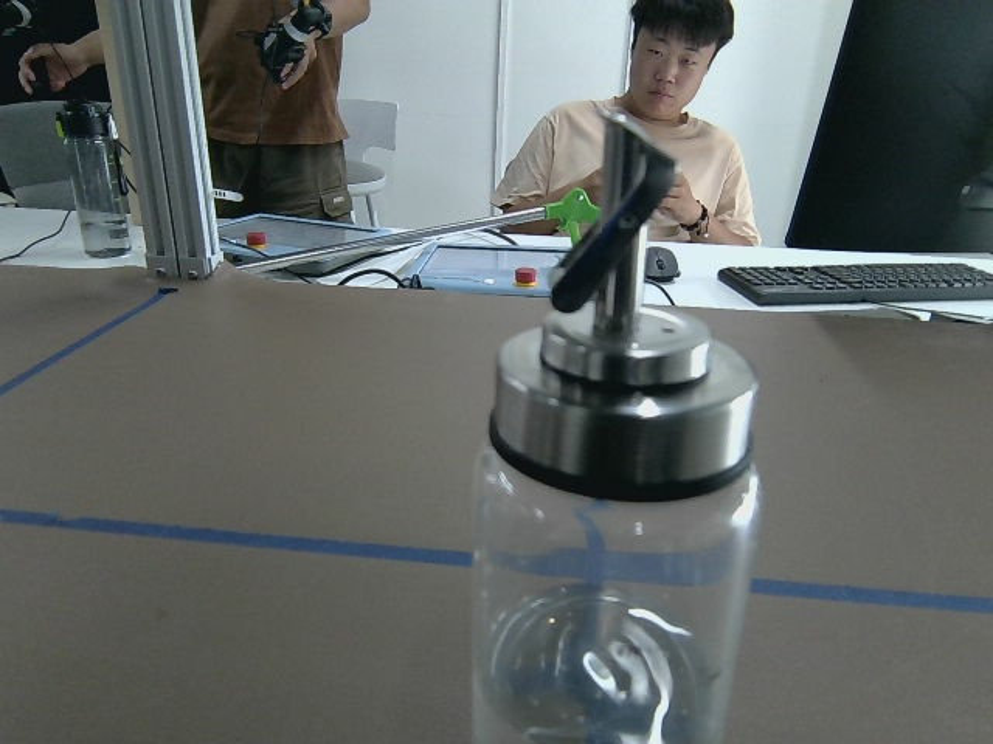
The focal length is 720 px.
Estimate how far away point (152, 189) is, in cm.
67.1
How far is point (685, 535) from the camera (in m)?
0.13
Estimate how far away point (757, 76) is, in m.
2.35
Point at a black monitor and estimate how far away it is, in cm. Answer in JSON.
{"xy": [897, 179], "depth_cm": 74.3}
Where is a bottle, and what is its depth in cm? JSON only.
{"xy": [618, 479], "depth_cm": 12.4}
